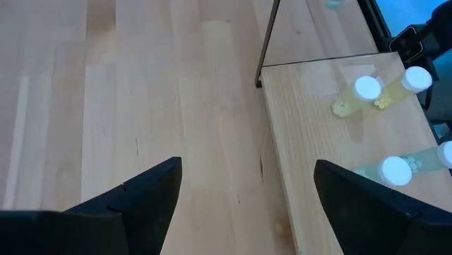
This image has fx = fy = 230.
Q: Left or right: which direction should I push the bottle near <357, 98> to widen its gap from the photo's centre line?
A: right
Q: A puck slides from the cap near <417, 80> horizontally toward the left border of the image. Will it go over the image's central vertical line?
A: yes
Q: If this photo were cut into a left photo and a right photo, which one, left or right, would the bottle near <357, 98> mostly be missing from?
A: left
